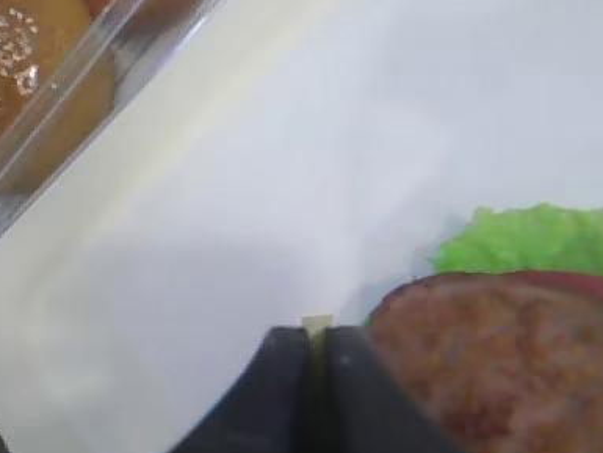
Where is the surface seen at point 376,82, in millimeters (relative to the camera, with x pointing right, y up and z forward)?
(25, 48, 257)

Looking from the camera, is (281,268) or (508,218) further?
(281,268)

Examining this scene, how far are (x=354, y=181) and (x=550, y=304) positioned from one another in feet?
0.300

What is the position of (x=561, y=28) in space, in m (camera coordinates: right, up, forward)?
(0.080, 0.061, 0.236)

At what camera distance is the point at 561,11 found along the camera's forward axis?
0.237m

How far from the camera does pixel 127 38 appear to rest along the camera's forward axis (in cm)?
28.7

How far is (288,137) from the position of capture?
265 millimetres

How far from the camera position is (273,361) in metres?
0.103

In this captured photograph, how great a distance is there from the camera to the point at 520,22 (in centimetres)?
24.1

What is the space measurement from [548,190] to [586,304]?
0.194 ft

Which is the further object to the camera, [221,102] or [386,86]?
[221,102]

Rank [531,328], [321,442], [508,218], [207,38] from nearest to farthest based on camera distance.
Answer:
[321,442], [531,328], [508,218], [207,38]

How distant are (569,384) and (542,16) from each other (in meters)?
0.123

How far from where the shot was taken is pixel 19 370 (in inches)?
10.90

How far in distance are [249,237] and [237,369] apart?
0.145 feet

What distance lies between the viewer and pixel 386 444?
0.265 feet

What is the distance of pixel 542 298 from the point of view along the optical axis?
177 millimetres

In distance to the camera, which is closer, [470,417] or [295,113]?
[470,417]

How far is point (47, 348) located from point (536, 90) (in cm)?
19.2

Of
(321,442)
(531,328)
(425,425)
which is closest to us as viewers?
(425,425)

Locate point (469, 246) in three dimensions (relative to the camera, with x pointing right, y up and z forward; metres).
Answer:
(0.045, -0.006, 0.206)

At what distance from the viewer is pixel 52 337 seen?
0.282m

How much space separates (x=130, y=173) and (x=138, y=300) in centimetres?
4.7
